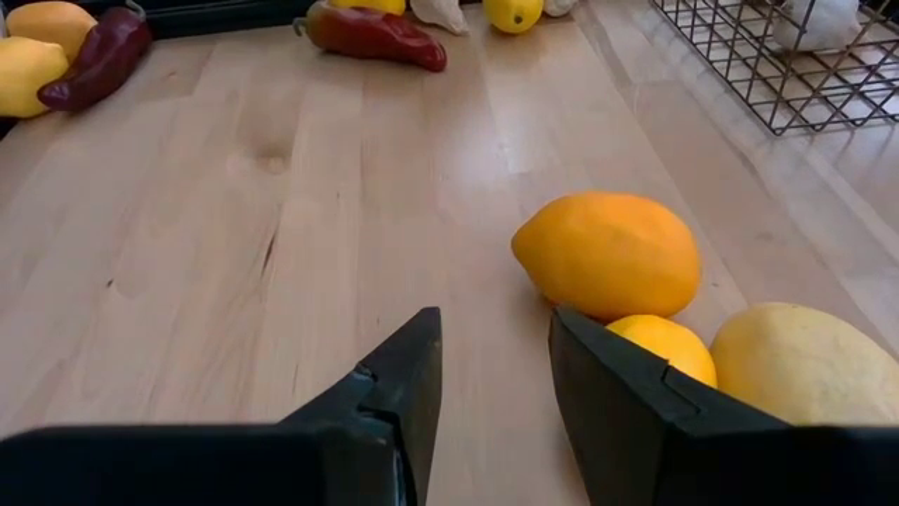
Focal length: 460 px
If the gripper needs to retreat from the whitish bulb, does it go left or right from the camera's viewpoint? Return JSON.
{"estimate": "left"}

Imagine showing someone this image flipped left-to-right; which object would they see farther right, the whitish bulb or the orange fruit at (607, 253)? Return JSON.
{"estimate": "the orange fruit"}

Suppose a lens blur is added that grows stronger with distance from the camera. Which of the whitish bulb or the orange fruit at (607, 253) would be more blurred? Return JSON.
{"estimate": "the whitish bulb"}

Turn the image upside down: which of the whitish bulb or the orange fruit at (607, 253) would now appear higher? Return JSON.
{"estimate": "the orange fruit"}

